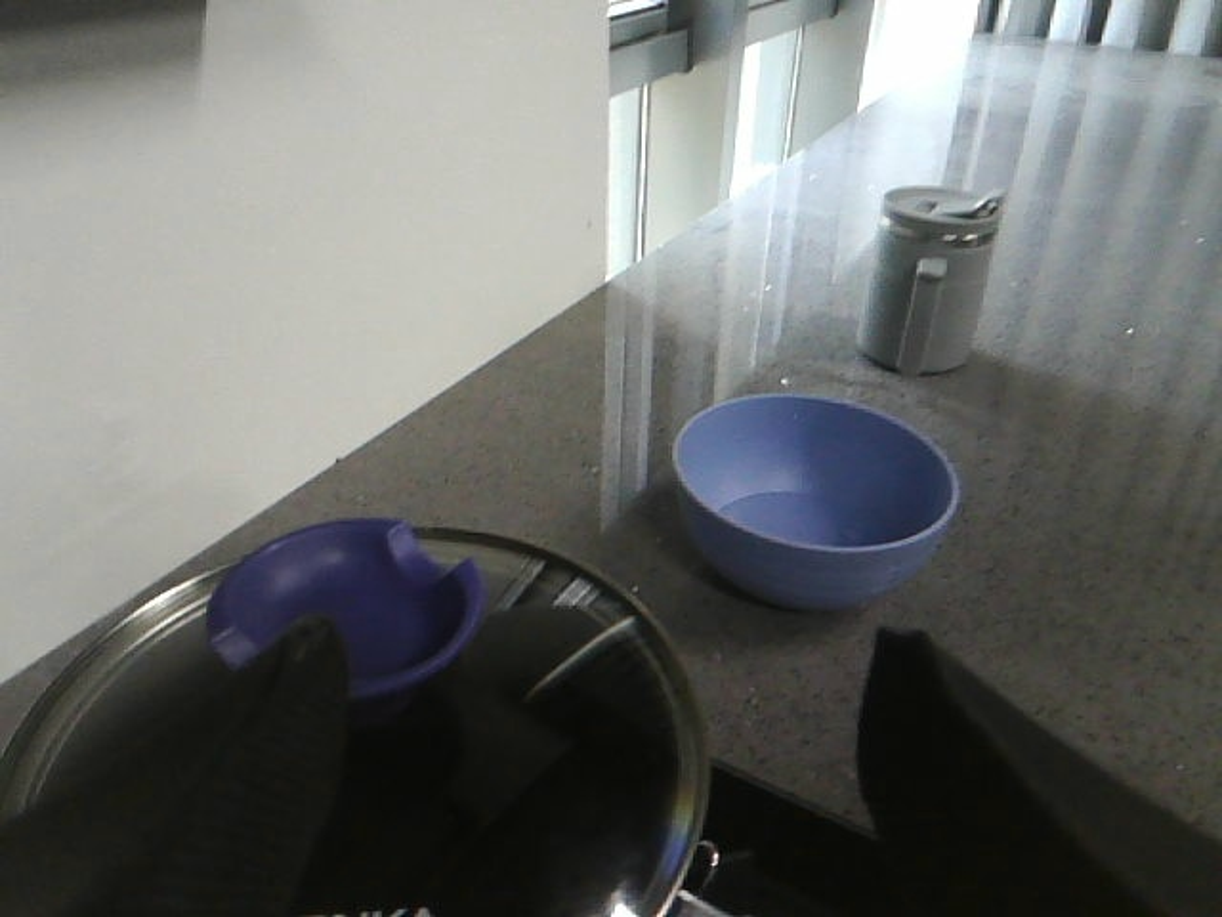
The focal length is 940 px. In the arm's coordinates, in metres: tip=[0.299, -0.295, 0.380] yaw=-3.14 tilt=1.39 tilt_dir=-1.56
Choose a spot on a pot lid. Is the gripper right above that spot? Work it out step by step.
Pot lid: pixel (537, 784)
Where the gripper would land: below the picture
Offset right in the picture ≈ -0.018 m
Offset up in the picture ≈ 0.068 m
Picture right, in the arm's axes = (cos(yaw), sin(yaw)) = (cos(-3.14), sin(-3.14)) = (-1.000, -0.002)
Picture up, in the arm's axes = (-sin(yaw), cos(yaw)) = (0.002, -1.000)
Move = offset right × picture right + offset up × picture up = -0.018 × (-1.000, -0.002) + 0.068 × (0.002, -1.000) = (0.018, -0.068) m
Goal = tip + move = (0.299, -0.295) + (0.018, -0.068) = (0.317, -0.363) m
Length of the move = √(0.018² + (-0.068)²) = 0.070 m
Lined up (within 0.02 m)? 0.070 ≥ 0.02, so no
